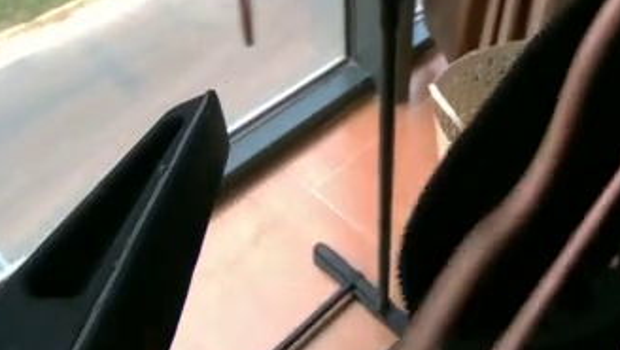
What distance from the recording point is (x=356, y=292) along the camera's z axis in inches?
48.16

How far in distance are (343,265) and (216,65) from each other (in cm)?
51.5

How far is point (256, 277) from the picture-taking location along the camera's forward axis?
1.275 m

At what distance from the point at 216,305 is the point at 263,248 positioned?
0.481 feet

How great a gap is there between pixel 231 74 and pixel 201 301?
1.641 ft

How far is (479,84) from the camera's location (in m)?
1.329

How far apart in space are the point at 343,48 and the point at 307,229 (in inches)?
21.21

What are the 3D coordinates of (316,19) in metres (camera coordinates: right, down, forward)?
(0.020, -0.376, 1.490)

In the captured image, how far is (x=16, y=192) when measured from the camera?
4.136 feet

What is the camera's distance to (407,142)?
1485mm

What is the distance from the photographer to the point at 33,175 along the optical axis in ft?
4.136

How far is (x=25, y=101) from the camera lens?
116.0cm

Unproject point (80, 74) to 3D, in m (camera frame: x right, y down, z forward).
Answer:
(-0.409, -0.185, 1.192)

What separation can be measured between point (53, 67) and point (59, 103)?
3.02 inches

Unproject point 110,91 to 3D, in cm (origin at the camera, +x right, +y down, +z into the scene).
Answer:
(-37.5, -16.3, 125.4)

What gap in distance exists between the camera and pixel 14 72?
3.654 ft

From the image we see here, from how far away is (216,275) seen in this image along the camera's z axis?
128.7 cm

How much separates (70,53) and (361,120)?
663mm
